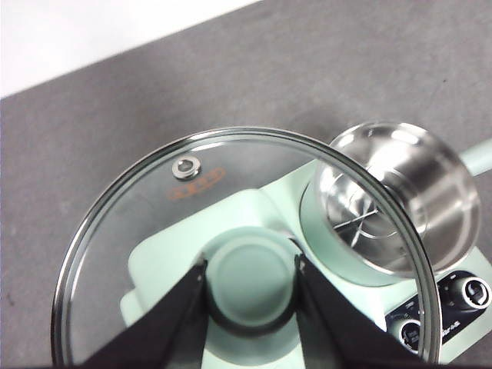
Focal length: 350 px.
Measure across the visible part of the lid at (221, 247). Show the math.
Physical size ≈ 14.9 cm
Endpoints: (69, 247), (422, 247)
Size in pixels = 422 − 69 = 353 px
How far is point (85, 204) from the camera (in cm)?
45.1
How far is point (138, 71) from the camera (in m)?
0.536
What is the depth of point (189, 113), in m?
0.512
